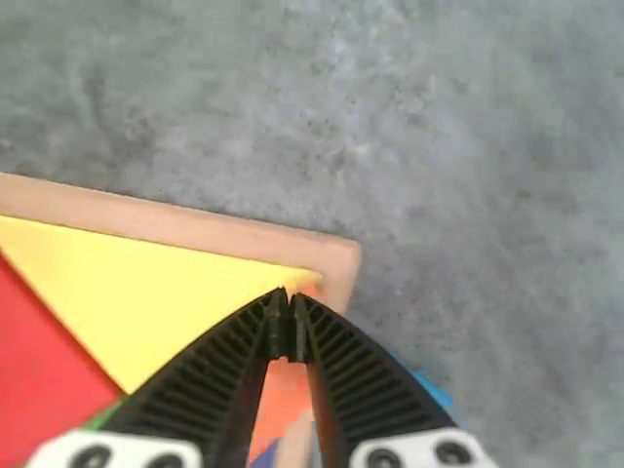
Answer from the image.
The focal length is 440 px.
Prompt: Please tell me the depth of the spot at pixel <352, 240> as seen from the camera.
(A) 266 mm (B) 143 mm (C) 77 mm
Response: B

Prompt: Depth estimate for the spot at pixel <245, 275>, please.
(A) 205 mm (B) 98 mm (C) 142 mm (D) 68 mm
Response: C

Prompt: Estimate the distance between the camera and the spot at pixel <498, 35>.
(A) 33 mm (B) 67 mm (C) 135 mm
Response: C

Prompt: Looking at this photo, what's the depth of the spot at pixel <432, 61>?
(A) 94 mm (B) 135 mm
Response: B

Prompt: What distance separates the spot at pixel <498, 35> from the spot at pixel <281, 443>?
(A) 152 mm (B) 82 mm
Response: A

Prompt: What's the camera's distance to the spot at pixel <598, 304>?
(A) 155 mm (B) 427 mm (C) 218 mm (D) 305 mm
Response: A

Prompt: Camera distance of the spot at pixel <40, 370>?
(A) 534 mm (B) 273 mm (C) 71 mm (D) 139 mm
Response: D

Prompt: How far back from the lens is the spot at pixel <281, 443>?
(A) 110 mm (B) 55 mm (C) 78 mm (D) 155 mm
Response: D

